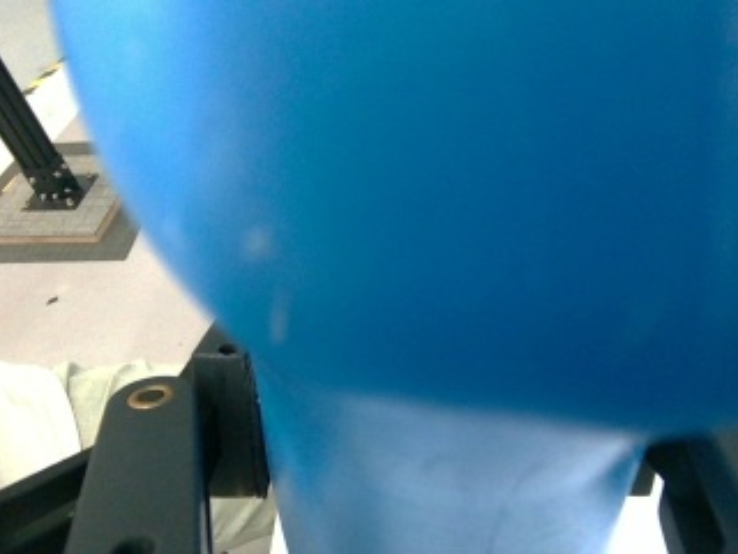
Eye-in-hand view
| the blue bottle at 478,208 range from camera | 4 cm |
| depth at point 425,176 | 4 cm |
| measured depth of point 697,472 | 6 cm |
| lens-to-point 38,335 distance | 108 cm |
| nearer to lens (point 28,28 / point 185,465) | Point 185,465 |
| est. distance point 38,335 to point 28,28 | 195 cm |
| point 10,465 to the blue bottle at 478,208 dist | 40 cm |
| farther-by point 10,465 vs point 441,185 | 29 cm |
